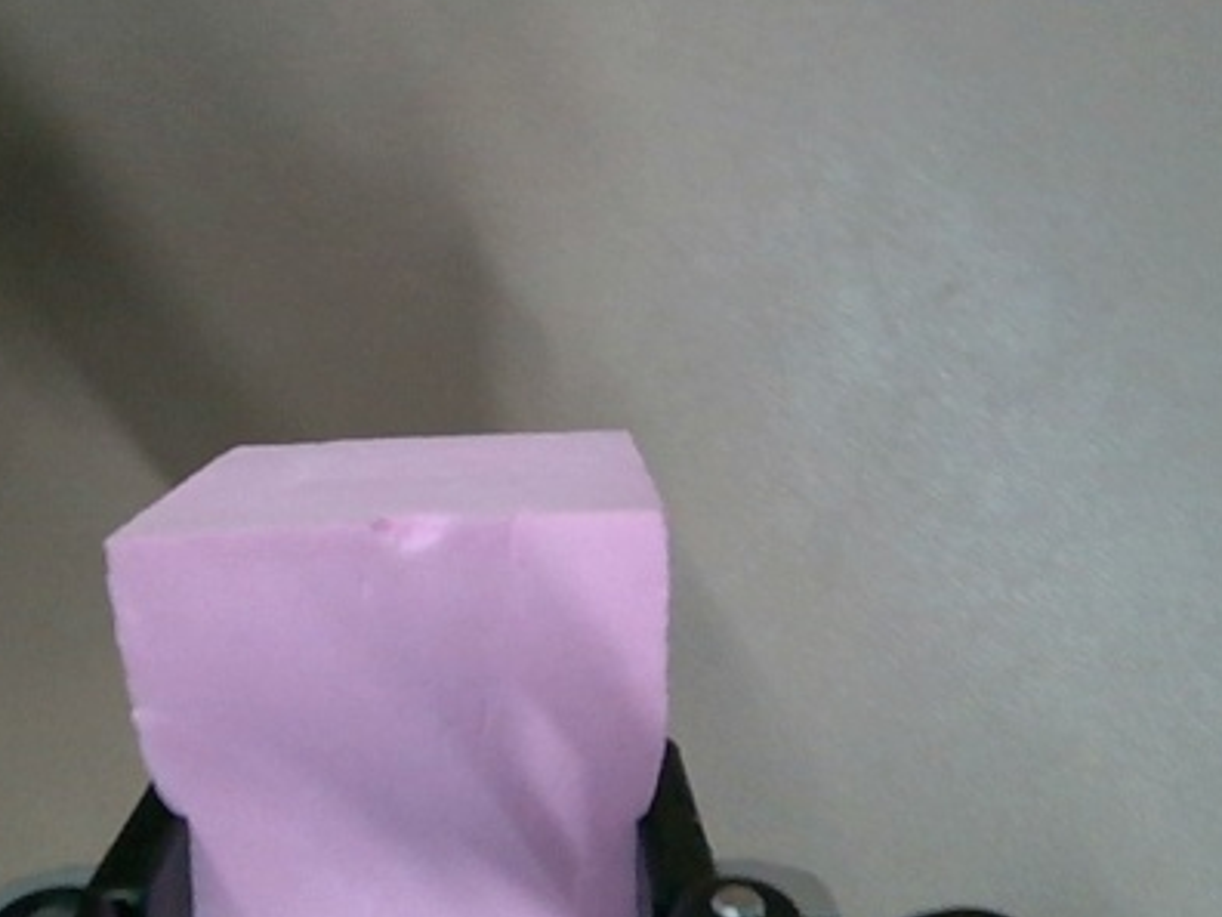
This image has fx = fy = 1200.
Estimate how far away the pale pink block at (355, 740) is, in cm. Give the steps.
Real span ≈ 5.9 cm
Edges: (143, 752), (664, 724)
Span in the image = sqrt((664 - 143)^2 + (752 - 724)^2) = 522 px
Distance from the camera = focal length * real span / span in the image = 1200 * 5.9 / 522 = 13.6 cm
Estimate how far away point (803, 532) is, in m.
0.247
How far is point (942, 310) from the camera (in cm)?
23.7
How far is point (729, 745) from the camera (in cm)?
25.8
